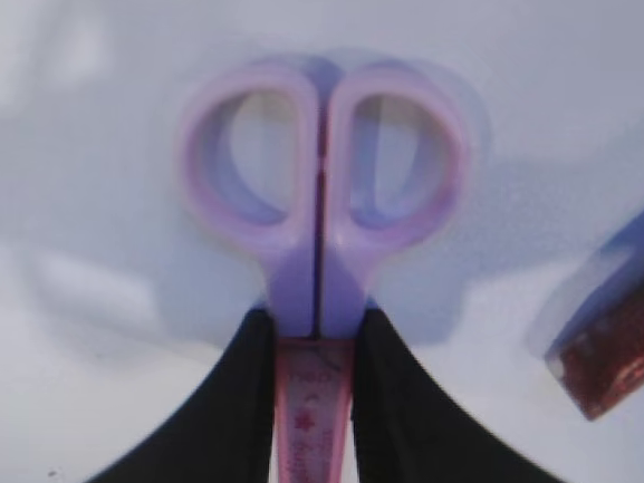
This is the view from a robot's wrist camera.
The distance between the lens and the pink-bladed scissors @ (319, 177) is 4 in.
Comparing pixel (642, 106) and pixel (57, 460), the more distant object is pixel (57, 460).
Ranking pixel (404, 22) and pixel (425, 311) by depth, the farther comes out as pixel (425, 311).
In the real scene, pixel (208, 203) and pixel (57, 460) are separated by 3 in, point to point.
Looking at pixel (512, 387) and pixel (208, 203), the camera sits closer to pixel (208, 203).
